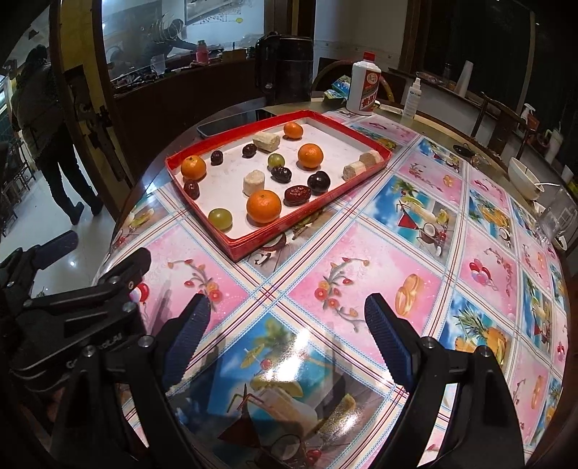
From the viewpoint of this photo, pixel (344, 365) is 15 centimetres away.
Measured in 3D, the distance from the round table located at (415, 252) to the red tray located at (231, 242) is 20 centimetres.
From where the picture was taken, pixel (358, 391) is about 14 centimetres away.
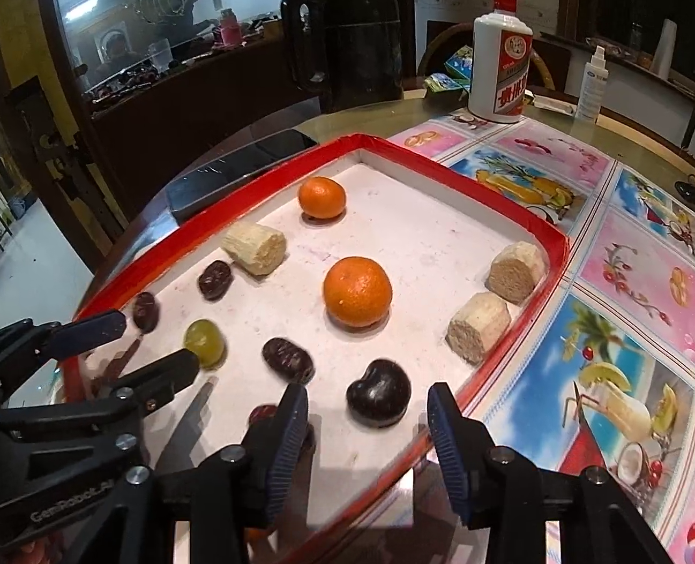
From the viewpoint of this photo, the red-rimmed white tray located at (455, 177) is 22 centimetres away.
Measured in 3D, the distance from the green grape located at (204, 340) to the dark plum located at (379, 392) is 9 centimetres.
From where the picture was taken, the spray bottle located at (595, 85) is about 37 centimetres away.
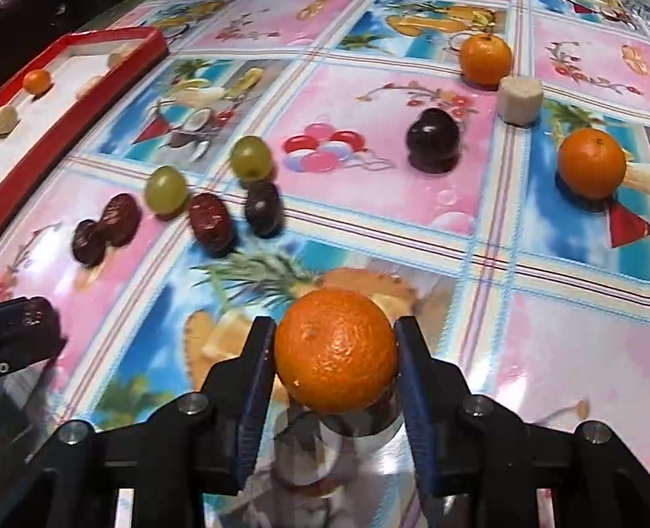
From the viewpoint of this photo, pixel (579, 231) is 16 centimetres away.
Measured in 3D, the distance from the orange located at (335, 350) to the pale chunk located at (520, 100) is 17 centimetres.
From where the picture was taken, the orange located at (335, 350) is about 10 centimetres away.
